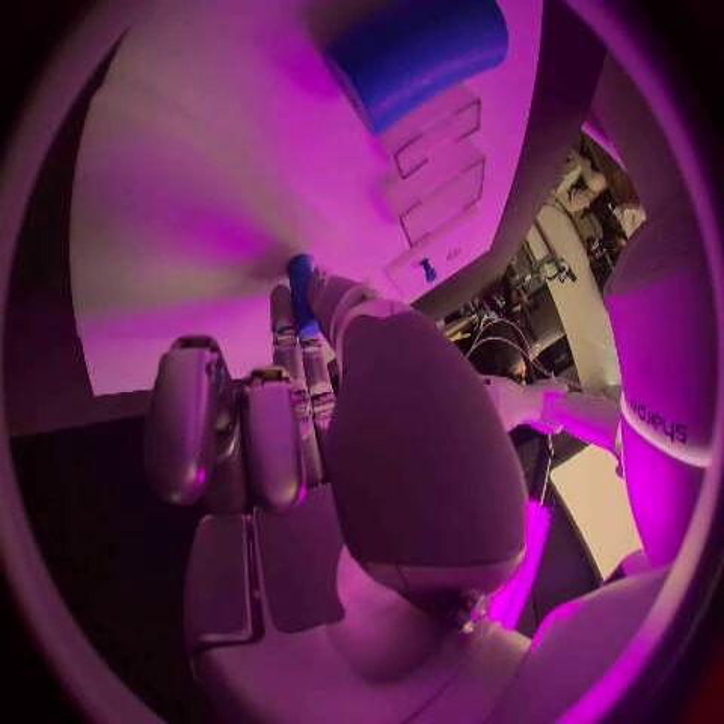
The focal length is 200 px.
**The spot at (504, 300) is how far from the camera? (Unit: centimeters) Return JSON.**
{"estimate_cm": 58.3}

**Who's farther from the camera here, the spot at (397, 260) or the spot at (290, 230)? Return JSON.**
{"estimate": "spot at (397, 260)"}

**Say the depth of the spot at (261, 315). (Unit: centimeters) Return JSON.**
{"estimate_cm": 16.6}

**So how far is the spot at (504, 300) from the spot at (397, 260)? (Unit: centimeters) Return JSON.**
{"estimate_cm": 61.3}

**For this image, determine the depth of the spot at (512, 389). (Unit: centimeters) Return JSON.**
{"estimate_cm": 38.4}

